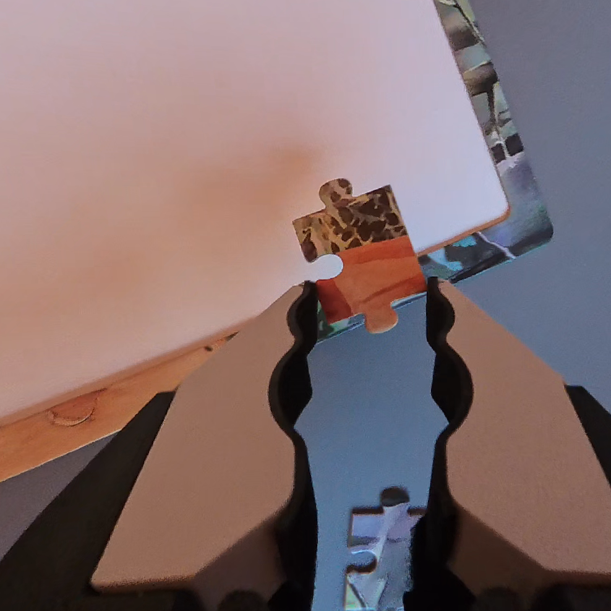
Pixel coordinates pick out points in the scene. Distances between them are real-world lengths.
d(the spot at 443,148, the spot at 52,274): 5 in.
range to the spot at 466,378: 4 in.
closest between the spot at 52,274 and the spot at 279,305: The spot at 279,305.
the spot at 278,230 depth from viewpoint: 7 in.
